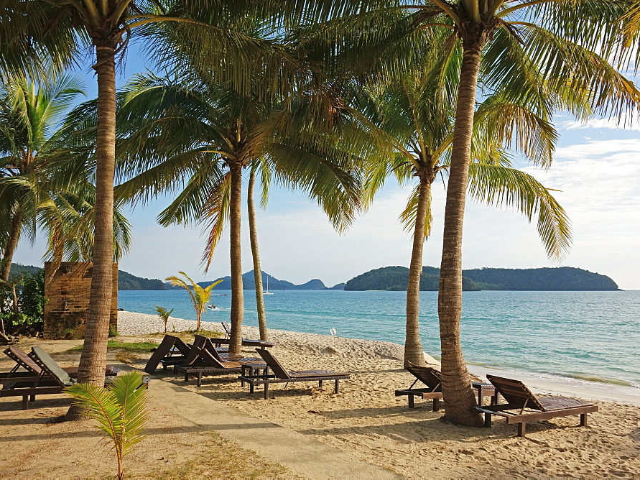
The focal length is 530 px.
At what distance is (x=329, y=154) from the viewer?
10.4 metres

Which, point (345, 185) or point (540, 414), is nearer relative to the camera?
point (540, 414)

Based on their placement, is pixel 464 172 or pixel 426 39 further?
pixel 426 39

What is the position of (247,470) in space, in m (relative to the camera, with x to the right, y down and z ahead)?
(-0.60, 1.92, 4.39)

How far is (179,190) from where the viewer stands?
1176 centimetres

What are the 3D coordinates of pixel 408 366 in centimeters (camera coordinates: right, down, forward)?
(132, 188, 784)

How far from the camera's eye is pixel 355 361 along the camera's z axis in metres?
13.6

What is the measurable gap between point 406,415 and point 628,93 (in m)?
5.17

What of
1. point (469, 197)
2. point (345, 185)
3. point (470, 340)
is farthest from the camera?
point (470, 340)

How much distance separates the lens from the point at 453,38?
7894 millimetres

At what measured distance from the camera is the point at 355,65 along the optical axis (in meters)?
8.14

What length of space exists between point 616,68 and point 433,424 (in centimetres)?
495

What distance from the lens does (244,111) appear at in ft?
33.1

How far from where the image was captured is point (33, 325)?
577 inches

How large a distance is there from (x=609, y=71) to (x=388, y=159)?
5220 millimetres

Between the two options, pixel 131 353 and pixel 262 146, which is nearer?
pixel 262 146

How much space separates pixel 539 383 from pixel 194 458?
11.8m

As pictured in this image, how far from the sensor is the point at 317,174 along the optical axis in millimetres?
10055

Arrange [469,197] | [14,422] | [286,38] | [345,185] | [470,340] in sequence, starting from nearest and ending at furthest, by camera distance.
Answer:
1. [14,422]
2. [286,38]
3. [345,185]
4. [469,197]
5. [470,340]

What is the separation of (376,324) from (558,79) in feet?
133

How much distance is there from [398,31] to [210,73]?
2.97 meters

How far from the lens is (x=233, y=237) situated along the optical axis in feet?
36.2

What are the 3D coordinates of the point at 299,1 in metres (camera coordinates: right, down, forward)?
(-0.28, -3.24, 7.14)
